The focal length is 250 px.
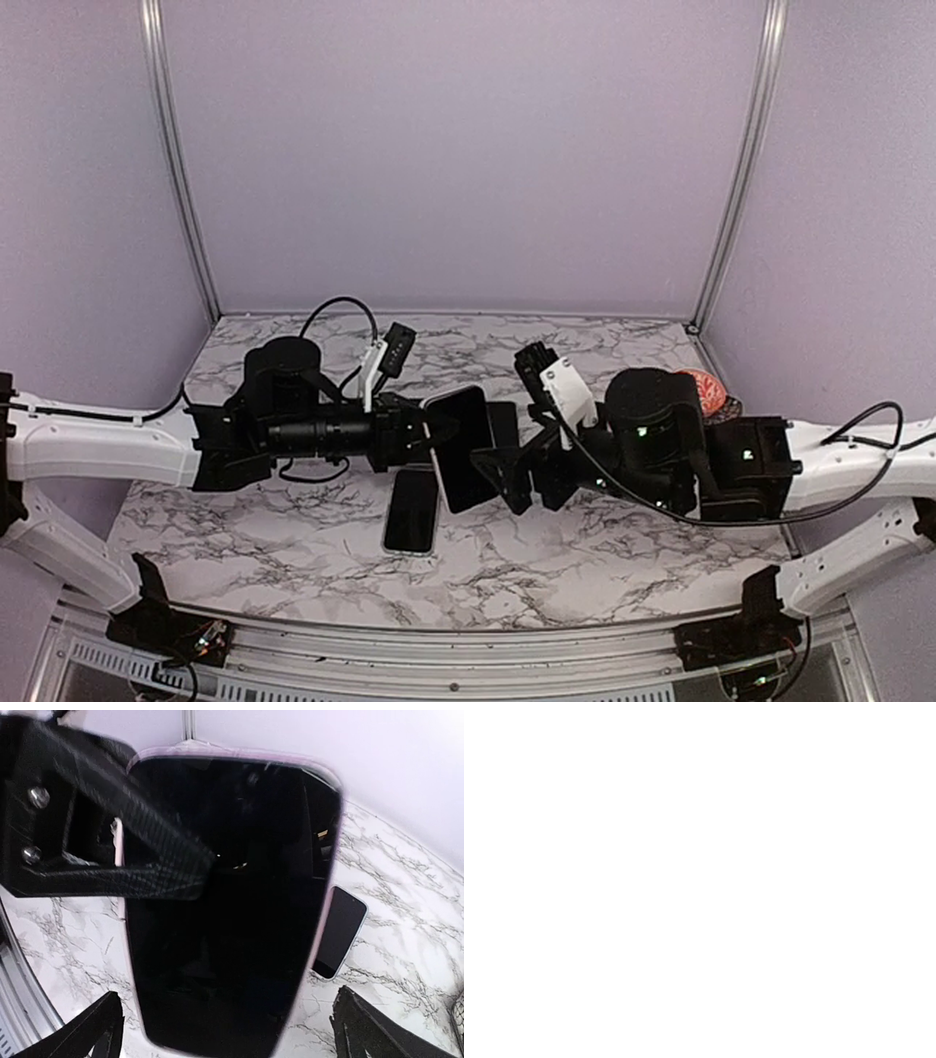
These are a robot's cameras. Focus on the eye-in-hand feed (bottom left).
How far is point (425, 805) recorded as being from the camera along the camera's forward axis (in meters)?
0.436

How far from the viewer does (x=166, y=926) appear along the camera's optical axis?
0.294 feet

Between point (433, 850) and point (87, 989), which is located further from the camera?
point (433, 850)

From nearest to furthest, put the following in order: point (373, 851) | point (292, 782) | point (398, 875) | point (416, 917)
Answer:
point (292, 782)
point (416, 917)
point (398, 875)
point (373, 851)

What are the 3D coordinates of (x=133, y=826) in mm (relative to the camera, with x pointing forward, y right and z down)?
(68, -27, -16)

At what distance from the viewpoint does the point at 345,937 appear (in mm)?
321

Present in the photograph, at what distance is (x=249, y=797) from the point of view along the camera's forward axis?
2.72 inches

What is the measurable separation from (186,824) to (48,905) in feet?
1.303

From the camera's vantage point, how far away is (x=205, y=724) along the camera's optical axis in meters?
0.712

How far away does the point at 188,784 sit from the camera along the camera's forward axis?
0.071m

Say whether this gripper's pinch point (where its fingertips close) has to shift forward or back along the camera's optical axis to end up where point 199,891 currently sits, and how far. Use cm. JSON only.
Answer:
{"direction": "back", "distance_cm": 1.7}

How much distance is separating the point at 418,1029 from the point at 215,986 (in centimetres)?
35.6

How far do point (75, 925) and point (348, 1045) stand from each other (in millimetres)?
373

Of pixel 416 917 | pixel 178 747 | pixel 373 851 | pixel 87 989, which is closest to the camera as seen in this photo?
pixel 87 989

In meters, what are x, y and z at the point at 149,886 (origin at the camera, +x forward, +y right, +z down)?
(0.076, -0.024, 0.001)

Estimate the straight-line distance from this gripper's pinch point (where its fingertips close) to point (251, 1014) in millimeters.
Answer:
12

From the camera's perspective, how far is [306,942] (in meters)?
0.083

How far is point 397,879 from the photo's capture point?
15.94 inches

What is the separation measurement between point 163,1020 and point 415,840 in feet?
2.108

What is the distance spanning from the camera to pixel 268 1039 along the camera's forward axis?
10.3cm

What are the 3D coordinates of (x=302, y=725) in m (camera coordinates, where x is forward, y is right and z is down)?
(0.526, 0.193, -0.395)

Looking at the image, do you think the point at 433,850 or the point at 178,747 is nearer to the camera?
the point at 433,850

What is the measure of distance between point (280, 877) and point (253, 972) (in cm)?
3.9

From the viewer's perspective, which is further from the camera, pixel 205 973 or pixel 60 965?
pixel 60 965

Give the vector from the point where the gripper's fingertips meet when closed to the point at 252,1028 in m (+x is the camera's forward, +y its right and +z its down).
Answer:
(0.008, 0.011, 0.016)

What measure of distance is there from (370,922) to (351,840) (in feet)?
0.624

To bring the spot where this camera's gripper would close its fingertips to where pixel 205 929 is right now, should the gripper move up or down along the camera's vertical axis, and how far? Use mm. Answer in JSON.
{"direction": "up", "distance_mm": 35}
